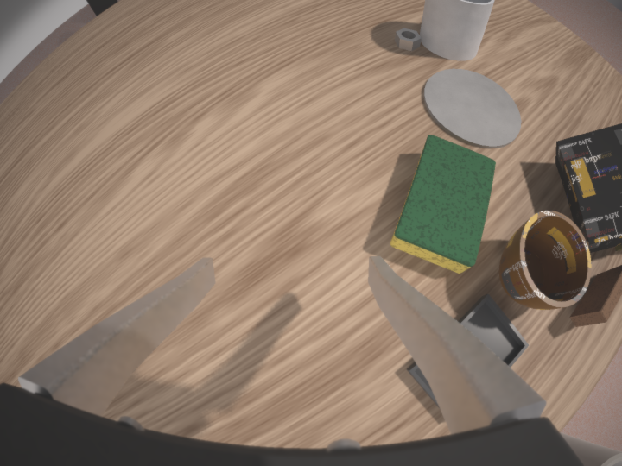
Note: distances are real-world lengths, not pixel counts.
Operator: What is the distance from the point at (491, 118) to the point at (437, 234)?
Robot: Roughly 15.1 cm.
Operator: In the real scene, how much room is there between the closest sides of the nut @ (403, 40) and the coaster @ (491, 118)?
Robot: Roughly 4.5 cm.
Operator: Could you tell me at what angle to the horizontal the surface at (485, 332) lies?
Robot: Roughly 0°.
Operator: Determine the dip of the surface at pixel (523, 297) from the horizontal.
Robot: Roughly 84°.
